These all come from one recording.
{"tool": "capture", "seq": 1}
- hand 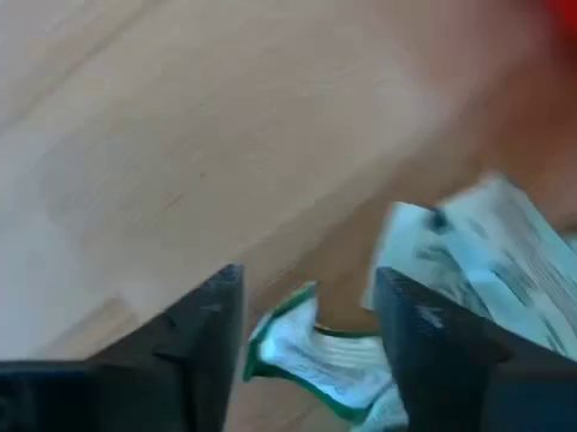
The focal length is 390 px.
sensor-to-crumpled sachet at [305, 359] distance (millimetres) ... 114
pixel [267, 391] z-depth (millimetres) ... 124
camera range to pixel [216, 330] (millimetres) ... 75
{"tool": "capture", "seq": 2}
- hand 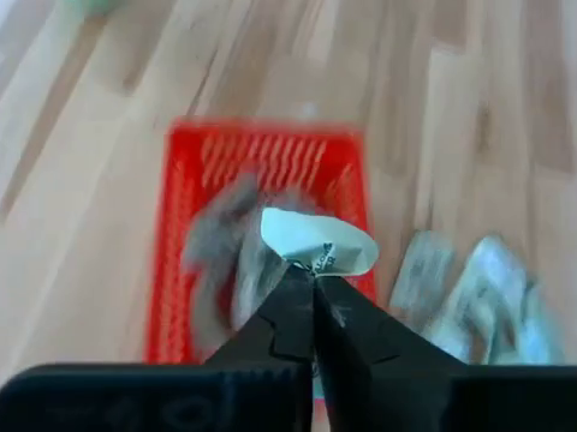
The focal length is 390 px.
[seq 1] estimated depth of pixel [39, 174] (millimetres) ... 105
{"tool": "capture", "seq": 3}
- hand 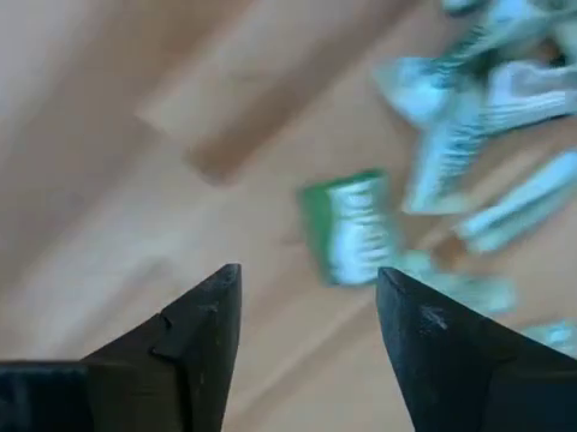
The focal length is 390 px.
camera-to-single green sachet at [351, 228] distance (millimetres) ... 172
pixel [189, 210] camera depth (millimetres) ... 166
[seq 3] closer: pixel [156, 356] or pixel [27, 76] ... pixel [156, 356]
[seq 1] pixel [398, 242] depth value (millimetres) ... 114
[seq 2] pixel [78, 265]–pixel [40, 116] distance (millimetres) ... 117
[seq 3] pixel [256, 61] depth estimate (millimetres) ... 153
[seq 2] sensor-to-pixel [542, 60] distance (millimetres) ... 367
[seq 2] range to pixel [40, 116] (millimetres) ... 273
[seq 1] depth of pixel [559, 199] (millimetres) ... 125
